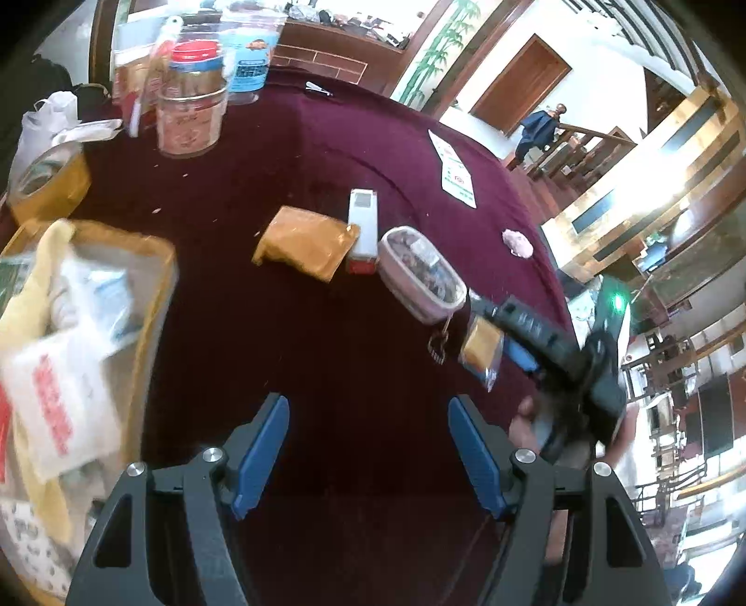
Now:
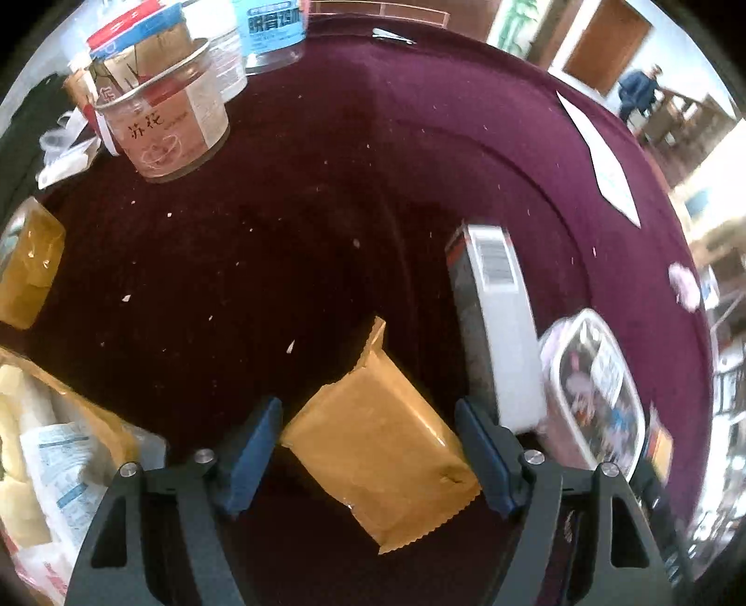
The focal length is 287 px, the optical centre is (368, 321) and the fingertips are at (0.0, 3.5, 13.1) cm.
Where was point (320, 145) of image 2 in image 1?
[269, 152]
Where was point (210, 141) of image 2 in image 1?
[211, 141]
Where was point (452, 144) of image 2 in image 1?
[344, 157]
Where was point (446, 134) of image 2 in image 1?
[341, 152]
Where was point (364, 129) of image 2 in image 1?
[293, 146]
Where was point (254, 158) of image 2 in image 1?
[235, 154]
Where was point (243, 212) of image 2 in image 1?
[230, 178]
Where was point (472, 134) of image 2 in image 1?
[357, 153]
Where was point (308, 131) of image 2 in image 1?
[263, 144]
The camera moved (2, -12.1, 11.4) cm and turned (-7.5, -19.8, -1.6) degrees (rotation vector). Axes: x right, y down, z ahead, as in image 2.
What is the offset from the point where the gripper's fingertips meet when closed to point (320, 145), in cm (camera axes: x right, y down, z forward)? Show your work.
In image 1: (269, 152)
Lens distortion: too large to triangulate
Depth ≈ 15.9 cm
Right of the camera ≈ -3.1 cm
Down from the camera ≈ -11.3 cm
From the fingertips = (right, down, depth) − fingertips = (-3.1, -11.3, 15.9) − (0.0, 3.5, 13.1) = (-3.1, -14.8, 2.8) cm
Would closing now pinch that exact spot? no
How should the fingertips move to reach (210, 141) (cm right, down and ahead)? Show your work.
In image 1: (211, 141)
Lens distortion: too large to triangulate
Depth ≈ 14.8 cm
Right of the camera ≈ -11.0 cm
Down from the camera ≈ -12.5 cm
From the fingertips = (right, down, depth) − fingertips = (-11.0, -12.5, 14.8) − (0.0, 3.5, 13.1) = (-11.0, -16.0, 1.7) cm
Would closing now pinch that exact spot? no
